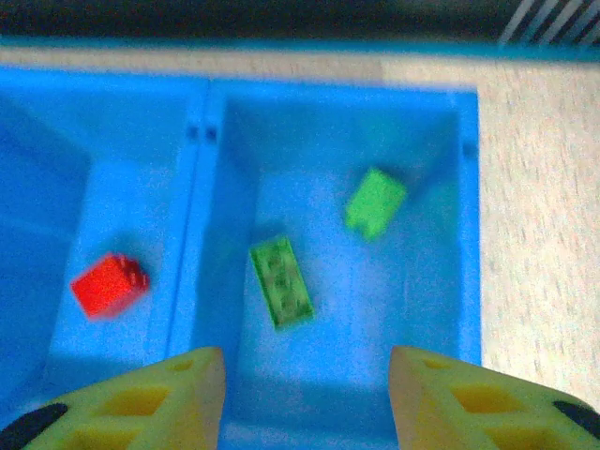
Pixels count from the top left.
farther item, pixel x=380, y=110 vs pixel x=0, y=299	pixel x=0, y=299
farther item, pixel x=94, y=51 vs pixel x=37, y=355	pixel x=94, y=51
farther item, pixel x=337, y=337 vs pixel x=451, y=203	pixel x=337, y=337
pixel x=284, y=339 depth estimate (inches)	11.1
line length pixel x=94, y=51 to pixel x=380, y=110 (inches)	12.2
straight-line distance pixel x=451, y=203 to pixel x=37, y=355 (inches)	12.4
